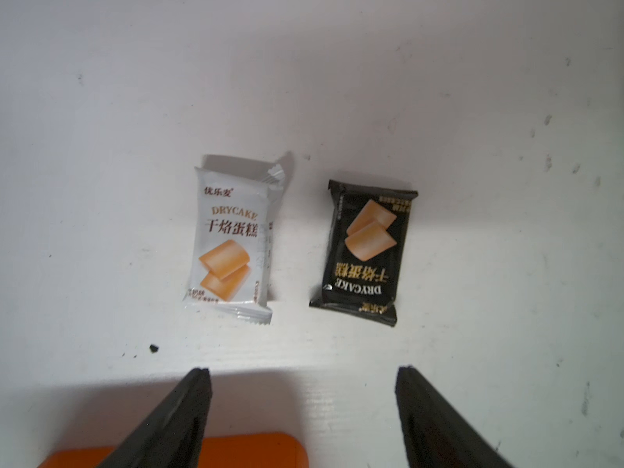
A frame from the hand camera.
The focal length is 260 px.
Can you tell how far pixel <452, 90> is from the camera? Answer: It's roughly 0.163m from the lens.
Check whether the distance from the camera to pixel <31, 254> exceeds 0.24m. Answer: Nope.
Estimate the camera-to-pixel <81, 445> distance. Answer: About 0.167m.
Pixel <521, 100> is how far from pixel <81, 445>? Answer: Around 0.349m, point to point.
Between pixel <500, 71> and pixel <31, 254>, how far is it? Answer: ~0.310m
